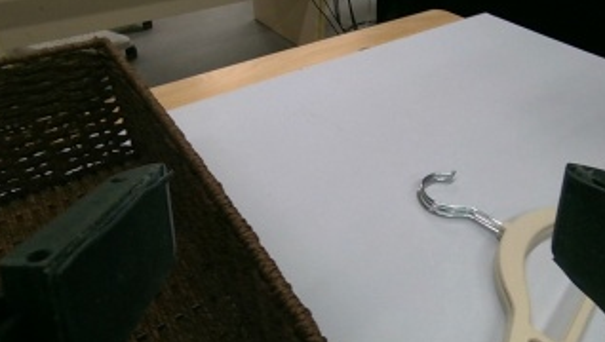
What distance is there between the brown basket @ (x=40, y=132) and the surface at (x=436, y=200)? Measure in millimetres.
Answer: Around 333 millimetres
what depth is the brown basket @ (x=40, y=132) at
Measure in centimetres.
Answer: Around 33.7 centimetres
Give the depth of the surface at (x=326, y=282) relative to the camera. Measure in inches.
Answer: Around 11.7 inches
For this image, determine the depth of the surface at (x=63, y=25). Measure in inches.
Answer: Around 50.6 inches
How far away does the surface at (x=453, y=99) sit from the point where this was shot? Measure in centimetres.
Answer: Around 48.6 centimetres
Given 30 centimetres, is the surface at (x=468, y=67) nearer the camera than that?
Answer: No
